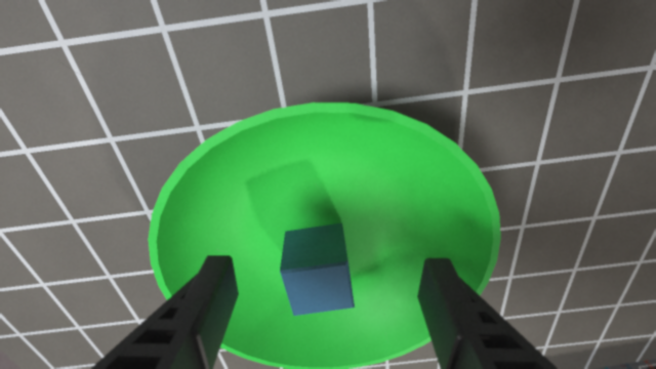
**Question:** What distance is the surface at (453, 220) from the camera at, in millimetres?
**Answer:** Roughly 136 mm

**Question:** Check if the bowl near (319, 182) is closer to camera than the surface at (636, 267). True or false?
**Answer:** True

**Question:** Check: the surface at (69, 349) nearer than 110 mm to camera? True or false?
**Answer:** False

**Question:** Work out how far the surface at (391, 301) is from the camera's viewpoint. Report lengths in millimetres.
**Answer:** Roughly 167 mm

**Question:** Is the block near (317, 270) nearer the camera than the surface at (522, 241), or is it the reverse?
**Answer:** The block near (317, 270)

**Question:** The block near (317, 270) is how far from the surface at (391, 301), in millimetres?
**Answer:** Roughly 63 mm

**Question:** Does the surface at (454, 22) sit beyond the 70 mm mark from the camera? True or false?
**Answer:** True

